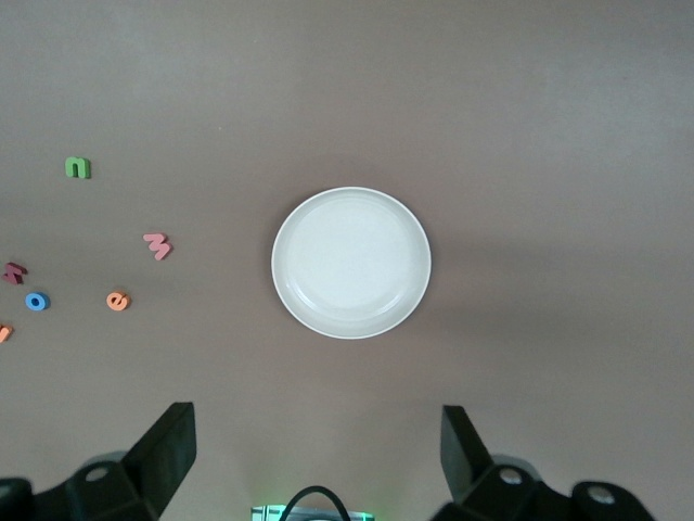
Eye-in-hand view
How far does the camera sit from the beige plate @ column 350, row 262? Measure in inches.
About 21.4 in from the camera.
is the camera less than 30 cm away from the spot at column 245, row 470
no
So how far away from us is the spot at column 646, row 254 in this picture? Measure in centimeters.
Close to 54.5 cm.
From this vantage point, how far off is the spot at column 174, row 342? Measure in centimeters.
I'd say 57.6 cm.
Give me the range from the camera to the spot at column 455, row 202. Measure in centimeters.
52.4 cm from the camera.
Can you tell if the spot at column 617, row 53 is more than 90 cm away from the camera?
no
